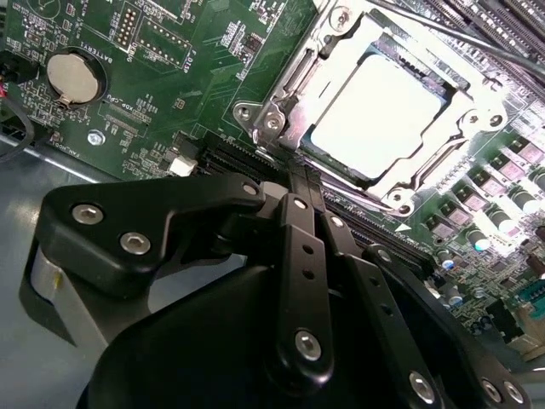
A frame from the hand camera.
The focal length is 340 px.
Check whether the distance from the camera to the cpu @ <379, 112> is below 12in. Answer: Yes
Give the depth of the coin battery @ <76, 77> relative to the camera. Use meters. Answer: 0.134m
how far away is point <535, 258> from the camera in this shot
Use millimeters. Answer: 186mm
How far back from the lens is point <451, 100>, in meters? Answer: 0.134m
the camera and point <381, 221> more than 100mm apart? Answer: Yes
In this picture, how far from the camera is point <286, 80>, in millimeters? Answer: 134mm
